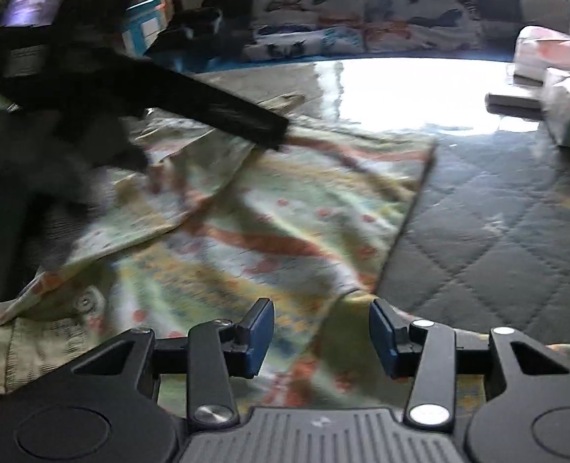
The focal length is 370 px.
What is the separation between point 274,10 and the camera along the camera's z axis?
1.634m

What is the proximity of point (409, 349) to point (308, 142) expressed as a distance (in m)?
0.266

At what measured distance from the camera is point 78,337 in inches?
7.87

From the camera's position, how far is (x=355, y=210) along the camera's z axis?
9.58 inches

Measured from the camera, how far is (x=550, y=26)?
1.247 m

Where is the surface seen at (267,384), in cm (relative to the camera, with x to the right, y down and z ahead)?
(-1.0, 7.4, 16.8)

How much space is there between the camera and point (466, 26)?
140.3cm

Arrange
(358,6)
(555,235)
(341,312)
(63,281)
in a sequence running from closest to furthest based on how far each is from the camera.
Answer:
1. (341,312)
2. (555,235)
3. (63,281)
4. (358,6)

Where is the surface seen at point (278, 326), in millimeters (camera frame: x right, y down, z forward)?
(-4, 51, 192)

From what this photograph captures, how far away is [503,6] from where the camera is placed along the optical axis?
53.53 inches

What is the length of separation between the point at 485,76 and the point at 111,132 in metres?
0.453

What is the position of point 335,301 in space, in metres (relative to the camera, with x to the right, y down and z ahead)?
(0.025, 0.035, 0.182)

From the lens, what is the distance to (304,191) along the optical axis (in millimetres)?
276

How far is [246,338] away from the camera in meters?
0.094

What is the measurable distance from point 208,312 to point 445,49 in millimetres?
1704

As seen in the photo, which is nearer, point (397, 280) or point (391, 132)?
point (397, 280)

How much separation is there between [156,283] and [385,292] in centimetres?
14.6

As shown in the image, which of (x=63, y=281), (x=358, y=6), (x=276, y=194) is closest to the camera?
(x=63, y=281)

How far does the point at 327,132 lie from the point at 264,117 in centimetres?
17.6

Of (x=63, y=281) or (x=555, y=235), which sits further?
(x=63, y=281)

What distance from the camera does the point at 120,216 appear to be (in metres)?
0.293

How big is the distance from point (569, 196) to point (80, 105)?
326mm

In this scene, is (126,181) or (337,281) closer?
(337,281)
